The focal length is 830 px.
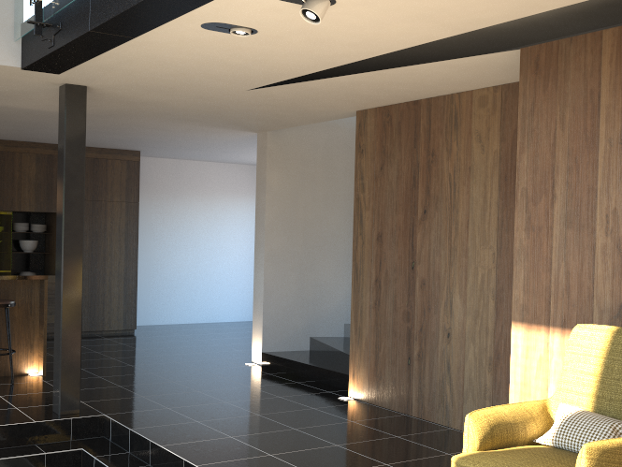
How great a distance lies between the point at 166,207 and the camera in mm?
13422

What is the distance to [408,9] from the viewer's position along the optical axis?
4.30 m

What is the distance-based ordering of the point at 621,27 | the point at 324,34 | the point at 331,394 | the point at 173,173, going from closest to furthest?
1. the point at 621,27
2. the point at 324,34
3. the point at 331,394
4. the point at 173,173

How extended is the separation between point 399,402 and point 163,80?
336 centimetres

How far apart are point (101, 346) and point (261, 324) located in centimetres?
246

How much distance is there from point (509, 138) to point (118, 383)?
4.49 meters

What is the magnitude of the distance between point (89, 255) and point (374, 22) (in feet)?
26.9

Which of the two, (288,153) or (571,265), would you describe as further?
(288,153)

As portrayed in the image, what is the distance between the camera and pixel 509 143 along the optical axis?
6.23 m

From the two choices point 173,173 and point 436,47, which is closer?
point 436,47

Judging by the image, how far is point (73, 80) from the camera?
654 cm

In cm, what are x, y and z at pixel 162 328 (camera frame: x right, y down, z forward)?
(-231, 148, 1282)

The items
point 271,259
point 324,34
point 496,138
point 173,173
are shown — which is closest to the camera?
point 324,34

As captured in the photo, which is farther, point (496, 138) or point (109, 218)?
point (109, 218)

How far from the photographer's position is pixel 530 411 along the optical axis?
170 inches

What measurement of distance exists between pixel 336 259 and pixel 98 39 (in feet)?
17.3

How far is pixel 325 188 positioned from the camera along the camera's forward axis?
32.3ft

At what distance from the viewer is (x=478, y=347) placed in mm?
6428

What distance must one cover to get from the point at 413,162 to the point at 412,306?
4.03 ft

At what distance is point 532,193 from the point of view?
196 inches

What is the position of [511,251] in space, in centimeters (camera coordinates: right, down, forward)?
(149, 13, 618)

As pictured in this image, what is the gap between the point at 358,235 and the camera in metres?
7.73

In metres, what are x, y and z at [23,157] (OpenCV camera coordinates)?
(-3.92, -1.03, 11.29)
